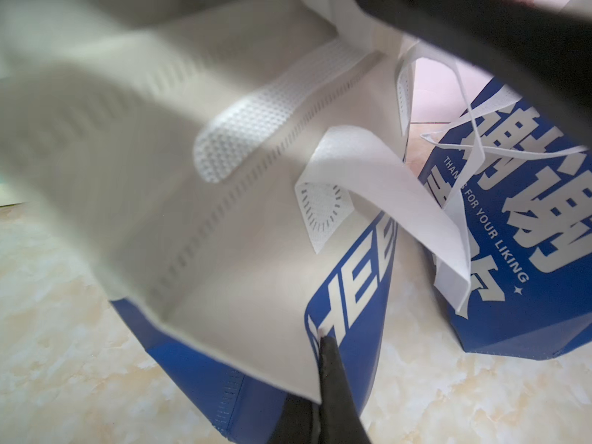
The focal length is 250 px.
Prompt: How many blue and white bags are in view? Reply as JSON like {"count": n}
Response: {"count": 2}

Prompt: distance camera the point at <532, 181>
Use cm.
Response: approximately 18.4 centimetres

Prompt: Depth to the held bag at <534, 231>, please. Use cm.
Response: approximately 17.9 centimetres

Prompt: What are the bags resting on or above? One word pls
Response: Floor

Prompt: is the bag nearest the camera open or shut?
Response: Open

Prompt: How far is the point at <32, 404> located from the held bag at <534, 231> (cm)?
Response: approximately 42.2 centimetres

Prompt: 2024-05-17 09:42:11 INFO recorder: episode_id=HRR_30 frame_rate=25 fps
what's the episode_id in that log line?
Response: The episode_id is HRR_30.

